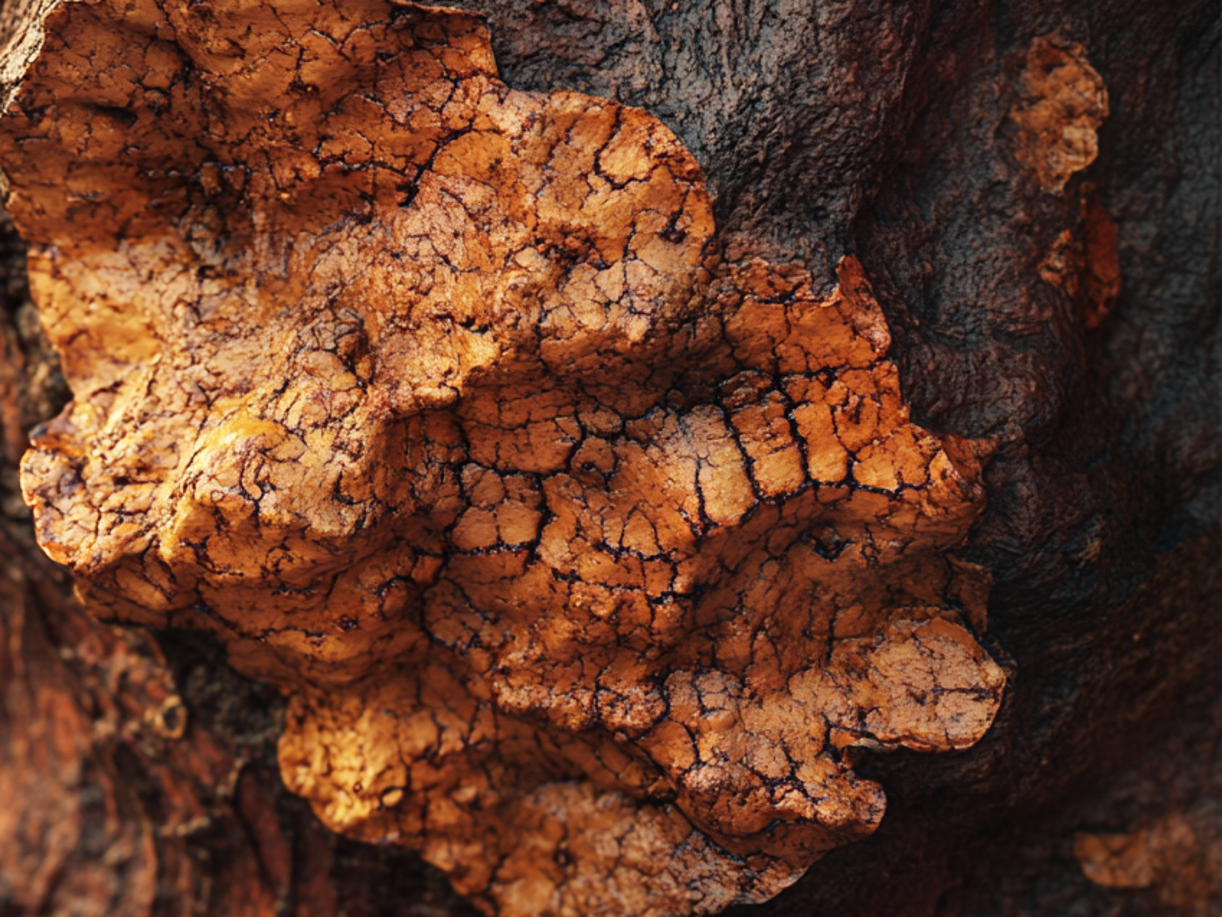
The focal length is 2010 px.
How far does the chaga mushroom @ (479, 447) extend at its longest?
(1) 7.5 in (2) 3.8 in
1
